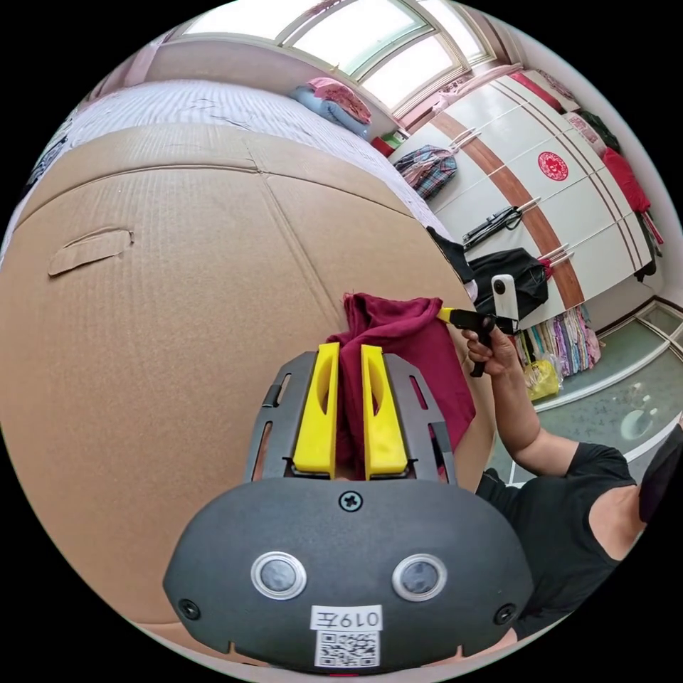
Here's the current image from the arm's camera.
How much further from the camera does the point at (x=483, y=204) appear to be than the point at (x=188, y=378)? A rough figure will do.
Answer: 148 cm
In this picture, how far from the camera is the point at (x=403, y=236)? A rough figure will do.
Answer: 56 cm
Looking at this photo, what's the depth of the point at (x=352, y=290)? A rough figure will do.
Answer: 31 cm
Less than 30 cm between the lens and the point at (x=370, y=178)? Reply YES or NO.
Answer: NO
The point at (x=401, y=250) vs the point at (x=208, y=198): is the first one nearer the camera? Reply YES or NO.
Answer: NO
Taking depth into account, what's the distance between the point at (x=208, y=198) and the point at (x=403, y=236)? A rough figure will do.
Answer: 54 cm
